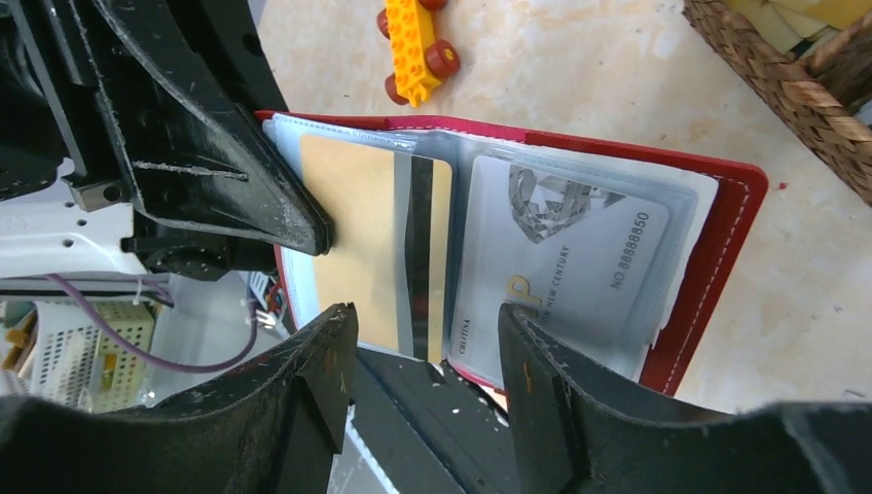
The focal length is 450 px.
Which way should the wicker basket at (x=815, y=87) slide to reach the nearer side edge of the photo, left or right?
right

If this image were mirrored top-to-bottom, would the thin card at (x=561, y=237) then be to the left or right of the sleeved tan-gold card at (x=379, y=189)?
right

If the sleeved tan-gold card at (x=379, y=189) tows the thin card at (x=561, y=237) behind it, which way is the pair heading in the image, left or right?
left

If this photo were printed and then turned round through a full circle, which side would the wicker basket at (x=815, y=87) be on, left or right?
right

